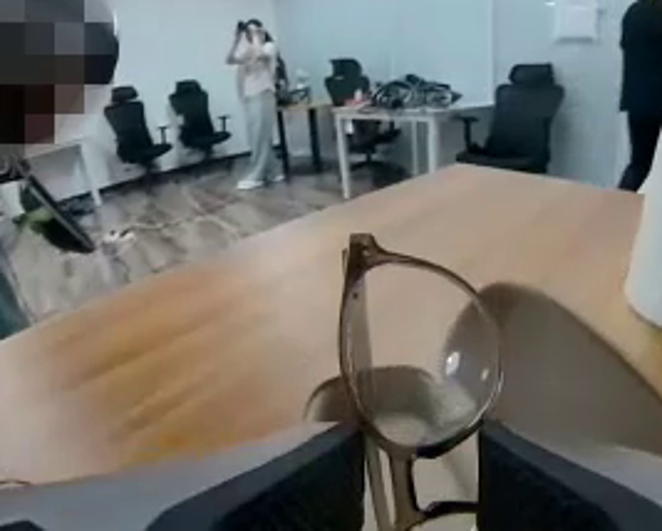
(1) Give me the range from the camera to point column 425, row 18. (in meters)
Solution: In camera coordinates, point column 425, row 18 has a depth of 2.75m.
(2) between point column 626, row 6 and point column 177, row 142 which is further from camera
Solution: Of point column 626, row 6 and point column 177, row 142, the one sitting further away is point column 177, row 142.
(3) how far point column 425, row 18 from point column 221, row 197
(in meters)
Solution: Measured point to point, point column 425, row 18 and point column 221, row 197 are 2.42m apart.
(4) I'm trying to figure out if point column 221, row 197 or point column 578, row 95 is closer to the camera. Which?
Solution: The nearer to the camera, of point column 221, row 197 and point column 578, row 95, is point column 578, row 95.
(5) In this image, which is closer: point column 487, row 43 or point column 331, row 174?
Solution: Of point column 487, row 43 and point column 331, row 174, the camera is closer to point column 487, row 43.
